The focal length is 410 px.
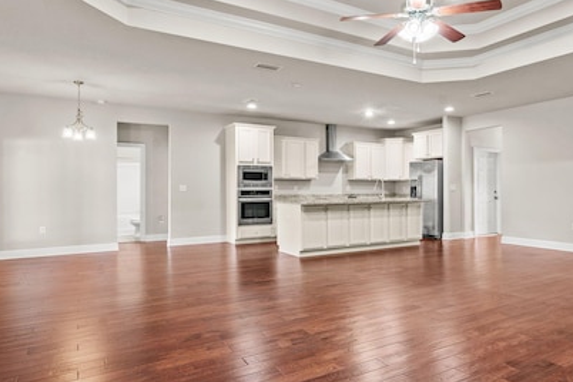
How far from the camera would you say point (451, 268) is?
5.45 meters

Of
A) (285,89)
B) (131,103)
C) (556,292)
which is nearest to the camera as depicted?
(556,292)

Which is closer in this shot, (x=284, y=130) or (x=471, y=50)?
(x=471, y=50)

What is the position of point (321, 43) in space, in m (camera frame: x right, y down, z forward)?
(0.43, -1.74, 4.85)

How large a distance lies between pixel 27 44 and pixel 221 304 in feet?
11.3

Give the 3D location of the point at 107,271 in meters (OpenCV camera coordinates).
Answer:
(-2.37, 1.09, 5.97)

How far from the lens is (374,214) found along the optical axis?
23.9 feet

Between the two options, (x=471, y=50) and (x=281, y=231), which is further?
(x=281, y=231)

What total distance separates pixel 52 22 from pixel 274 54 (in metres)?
2.09

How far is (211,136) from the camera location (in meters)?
8.84

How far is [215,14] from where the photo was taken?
4.28 m

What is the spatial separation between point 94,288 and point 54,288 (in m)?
0.46

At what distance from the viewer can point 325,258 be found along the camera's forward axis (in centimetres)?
653

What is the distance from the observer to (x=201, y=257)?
6.96 meters

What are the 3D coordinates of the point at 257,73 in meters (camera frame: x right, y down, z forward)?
(-0.35, -1.54, 5.50)

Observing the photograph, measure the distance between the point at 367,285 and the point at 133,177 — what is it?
1029 centimetres

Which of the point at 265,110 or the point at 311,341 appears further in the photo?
the point at 265,110

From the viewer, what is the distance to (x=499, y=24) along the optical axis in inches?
181

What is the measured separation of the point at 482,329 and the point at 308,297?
1747mm

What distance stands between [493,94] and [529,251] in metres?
2.74

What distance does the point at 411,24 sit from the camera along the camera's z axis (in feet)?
10.4

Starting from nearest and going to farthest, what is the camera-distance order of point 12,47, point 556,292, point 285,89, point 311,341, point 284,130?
point 311,341 → point 556,292 → point 12,47 → point 285,89 → point 284,130

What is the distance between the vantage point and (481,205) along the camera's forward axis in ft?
30.2
